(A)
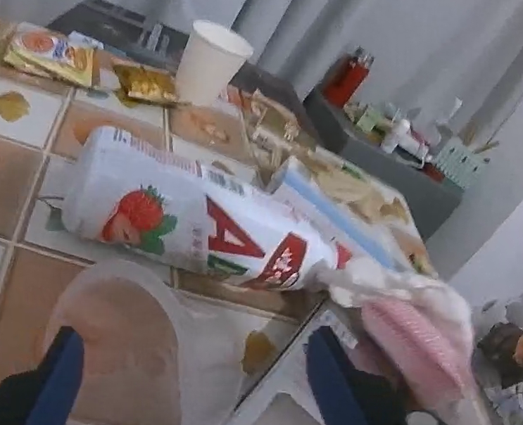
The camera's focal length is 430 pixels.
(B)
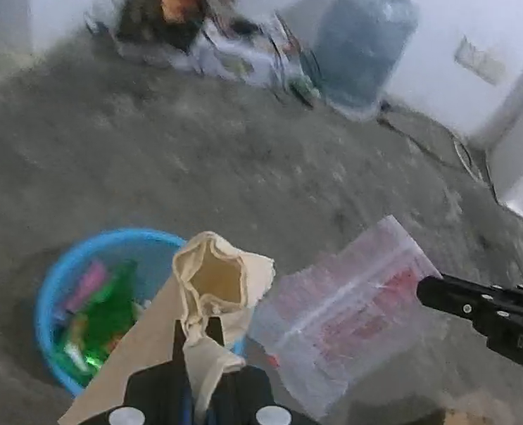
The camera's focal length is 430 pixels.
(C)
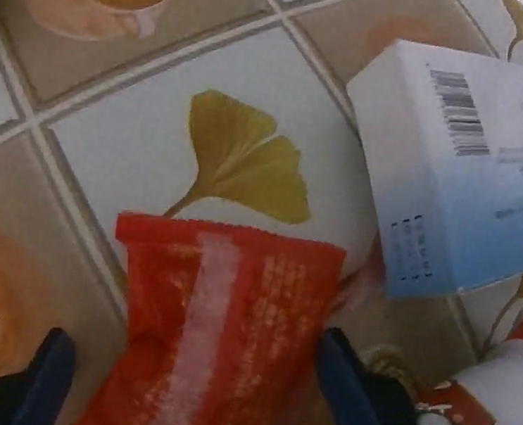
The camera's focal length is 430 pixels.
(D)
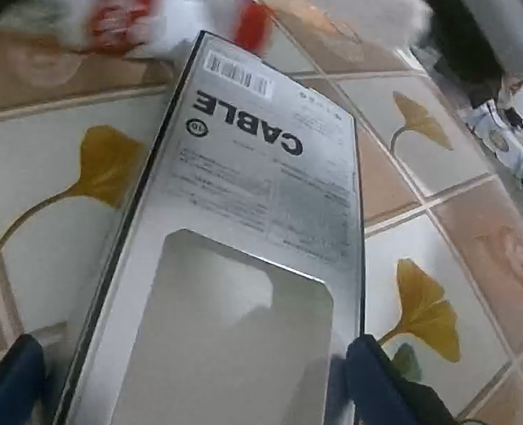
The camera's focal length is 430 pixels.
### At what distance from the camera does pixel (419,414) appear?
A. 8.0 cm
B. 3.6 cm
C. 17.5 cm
A.

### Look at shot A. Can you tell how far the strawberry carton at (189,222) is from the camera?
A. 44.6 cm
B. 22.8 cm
B.

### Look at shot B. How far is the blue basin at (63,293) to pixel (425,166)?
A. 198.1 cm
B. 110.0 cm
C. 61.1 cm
B.

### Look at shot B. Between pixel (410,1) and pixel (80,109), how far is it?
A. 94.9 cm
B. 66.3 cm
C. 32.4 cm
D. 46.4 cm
A.

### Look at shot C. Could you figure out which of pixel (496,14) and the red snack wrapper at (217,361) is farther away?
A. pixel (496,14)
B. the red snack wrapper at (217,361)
A.

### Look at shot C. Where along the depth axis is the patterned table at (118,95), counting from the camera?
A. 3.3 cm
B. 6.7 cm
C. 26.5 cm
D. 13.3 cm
D.

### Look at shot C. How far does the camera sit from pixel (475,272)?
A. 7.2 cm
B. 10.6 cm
B.

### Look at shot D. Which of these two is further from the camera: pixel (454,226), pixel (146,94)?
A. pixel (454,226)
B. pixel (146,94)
A.

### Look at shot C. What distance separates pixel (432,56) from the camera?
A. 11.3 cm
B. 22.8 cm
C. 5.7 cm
A.

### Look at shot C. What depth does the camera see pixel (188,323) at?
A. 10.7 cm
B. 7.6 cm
A.

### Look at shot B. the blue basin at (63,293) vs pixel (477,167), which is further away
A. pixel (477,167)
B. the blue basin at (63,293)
A.

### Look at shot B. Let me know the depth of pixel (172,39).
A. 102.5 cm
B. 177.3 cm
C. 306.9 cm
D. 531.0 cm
A.

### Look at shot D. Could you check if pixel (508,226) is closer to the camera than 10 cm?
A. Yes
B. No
B.

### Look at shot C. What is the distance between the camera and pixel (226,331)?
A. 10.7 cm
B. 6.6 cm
A.

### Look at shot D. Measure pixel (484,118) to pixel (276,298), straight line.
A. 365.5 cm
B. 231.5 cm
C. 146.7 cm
C.

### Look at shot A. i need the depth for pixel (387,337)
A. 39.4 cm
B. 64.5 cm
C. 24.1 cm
C.

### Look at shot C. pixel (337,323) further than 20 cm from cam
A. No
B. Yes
A.

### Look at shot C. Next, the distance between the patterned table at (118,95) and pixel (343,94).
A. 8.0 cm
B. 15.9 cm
A.

